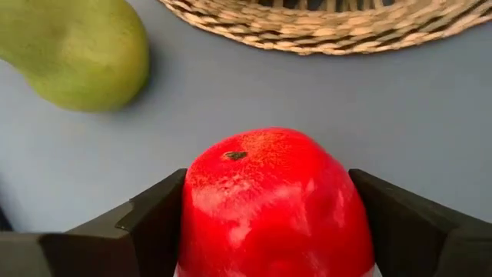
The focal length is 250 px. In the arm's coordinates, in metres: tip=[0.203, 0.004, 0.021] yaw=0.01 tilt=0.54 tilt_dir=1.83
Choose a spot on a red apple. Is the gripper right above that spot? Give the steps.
Red apple: at (277, 201)
Spot straight below the gripper: (271, 183)
Gap right in the image ≈ 0.004 m
Gap up in the image ≈ -0.004 m
Image right, in the arm's axes = (cos(yaw), sin(yaw)) = (cos(0.01), sin(0.01)) = (1.000, 0.010)
Image up, in the arm's axes = (-sin(yaw), cos(yaw)) = (-0.010, 1.000)
Move = gap right * image right + gap up * image up = 0.004 * (1.000, 0.010) + (-0.004) * (-0.010, 1.000) = (0.004, -0.004) m
New position = tip + move = (0.203, 0.004) + (0.004, -0.004) = (0.207, 0.000) m
Distance to move = sqrt(0.004^2 + (-0.004)^2) = 0.006 m
Lined up (within 0.02 m)? 0.006 < 0.02, so yes
